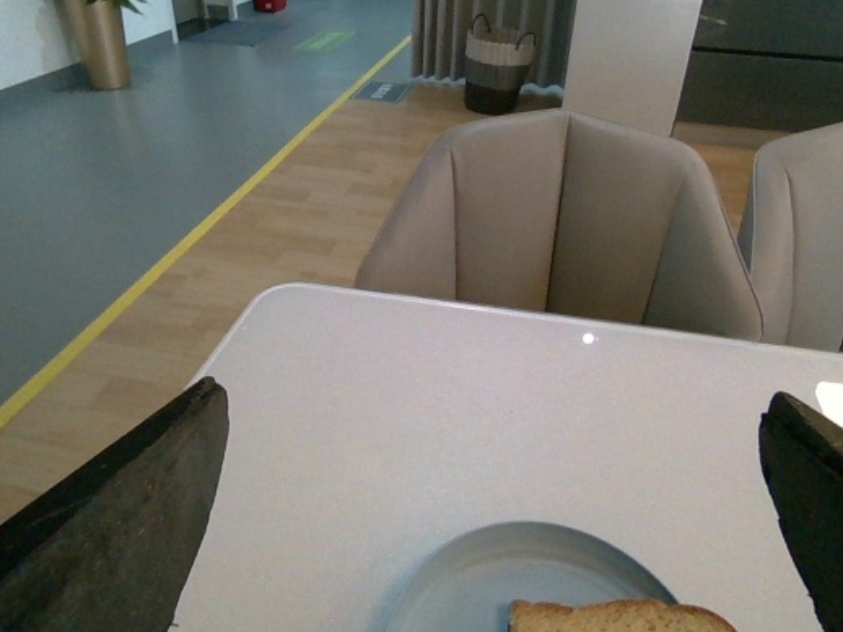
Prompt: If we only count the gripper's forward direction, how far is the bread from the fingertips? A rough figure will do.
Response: 6 inches.

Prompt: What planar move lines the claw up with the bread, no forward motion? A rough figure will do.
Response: 5 inches to the right; 13 inches down.

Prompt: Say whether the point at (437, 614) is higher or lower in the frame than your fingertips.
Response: Lower.

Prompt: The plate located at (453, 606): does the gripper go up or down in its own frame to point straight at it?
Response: Down.

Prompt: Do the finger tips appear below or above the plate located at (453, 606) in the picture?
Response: Above.

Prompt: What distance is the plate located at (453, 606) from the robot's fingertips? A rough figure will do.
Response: 15 inches.

